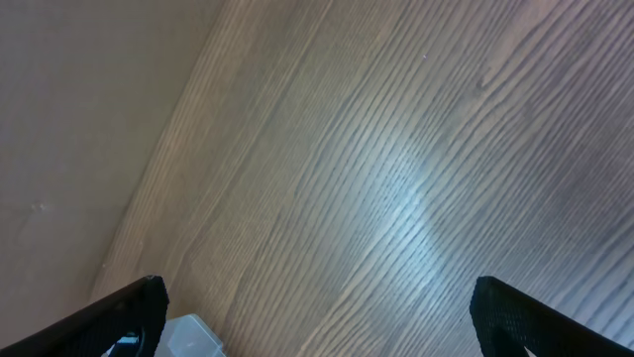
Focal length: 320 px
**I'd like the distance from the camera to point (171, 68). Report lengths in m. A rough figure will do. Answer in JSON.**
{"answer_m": 0.47}

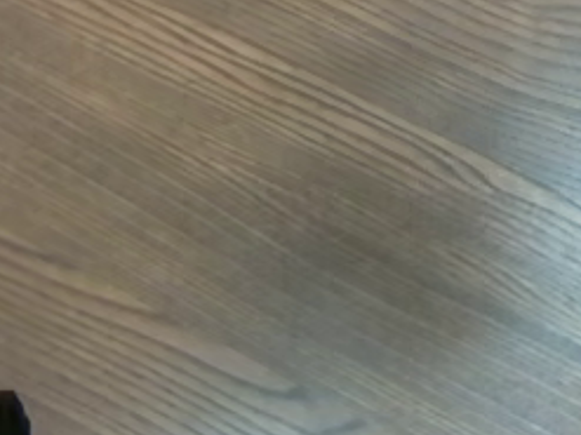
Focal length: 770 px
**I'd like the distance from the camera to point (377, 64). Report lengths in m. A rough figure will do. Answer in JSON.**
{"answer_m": 0.43}

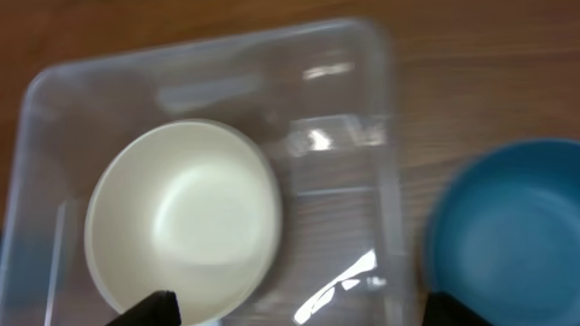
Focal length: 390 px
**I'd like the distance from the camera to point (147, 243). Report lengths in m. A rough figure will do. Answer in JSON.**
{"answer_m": 0.35}

